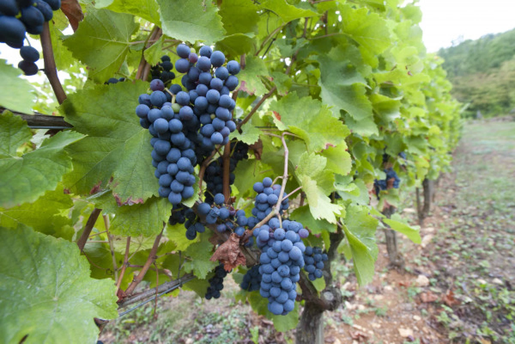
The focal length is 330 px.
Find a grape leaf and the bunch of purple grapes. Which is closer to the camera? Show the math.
Grape leaf: pixel (110, 142), depth ≈ 38.6 cm
Bunch of purple grapes: pixel (208, 92), depth ≈ 35.0 cm
Compare the depths: 35.0 < 38.6
Closer to the camera: bunch of purple grapes
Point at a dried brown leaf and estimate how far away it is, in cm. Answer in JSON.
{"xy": [229, 253], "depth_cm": 43.7}
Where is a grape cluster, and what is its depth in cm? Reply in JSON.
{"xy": [187, 118], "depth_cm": 34.6}
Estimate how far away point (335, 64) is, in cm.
61.5
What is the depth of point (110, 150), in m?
0.385
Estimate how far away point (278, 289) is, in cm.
44.6
